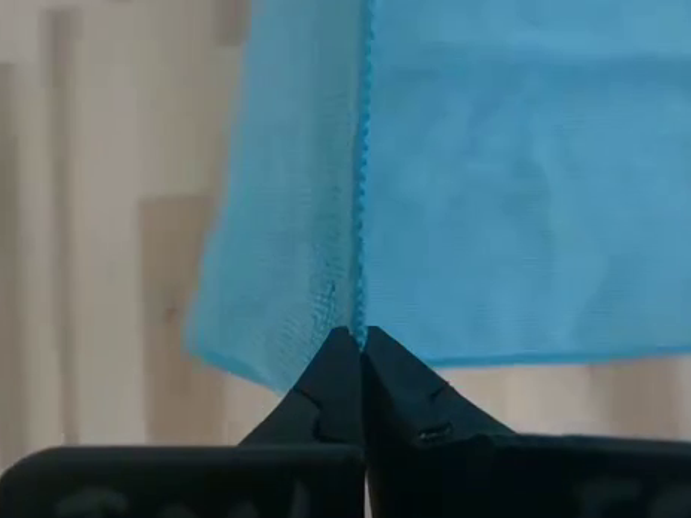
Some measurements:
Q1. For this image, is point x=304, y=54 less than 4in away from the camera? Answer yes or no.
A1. no

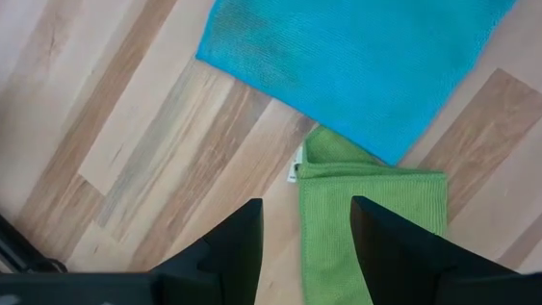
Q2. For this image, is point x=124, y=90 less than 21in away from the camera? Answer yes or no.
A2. yes

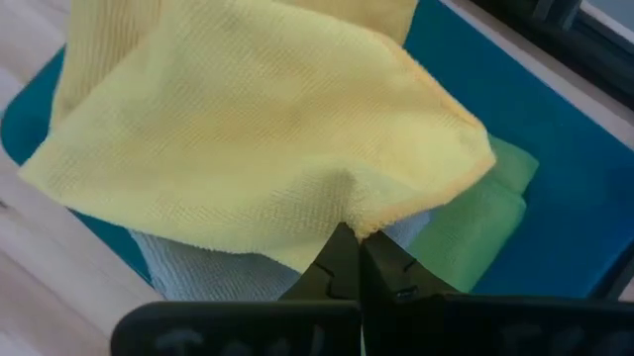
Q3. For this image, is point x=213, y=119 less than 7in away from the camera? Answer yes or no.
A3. yes

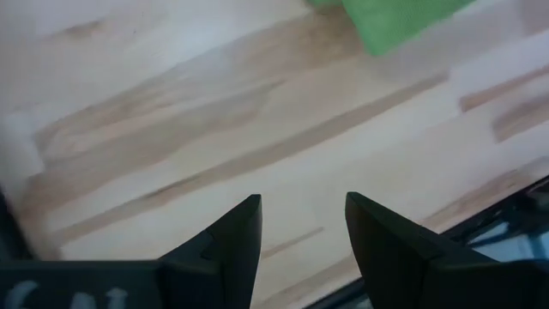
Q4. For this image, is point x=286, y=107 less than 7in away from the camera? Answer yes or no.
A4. no

